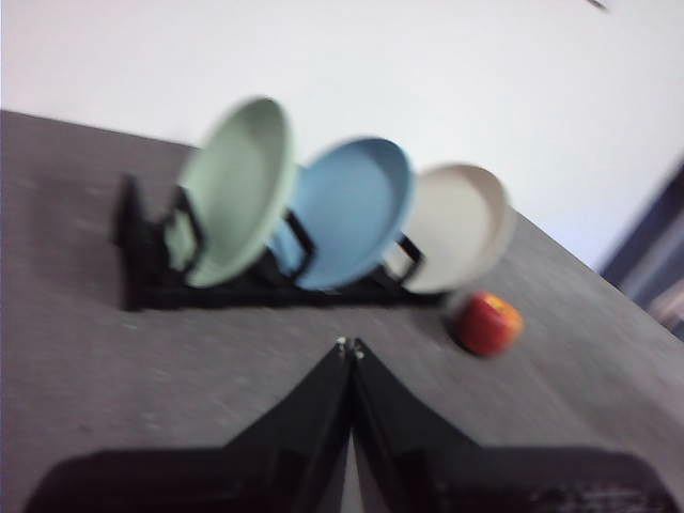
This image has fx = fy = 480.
> Compared with the spot now at the image centre, does the green plate at pixel (238, 181) slip out of the picture earlier or later when the camera turns right? Return JSON.
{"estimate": "earlier"}
> The green plate at pixel (238, 181) should sit in the middle of the final image. Trimming is not allowed, only adding canvas: which side, left or right? Return JSON.
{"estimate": "left"}
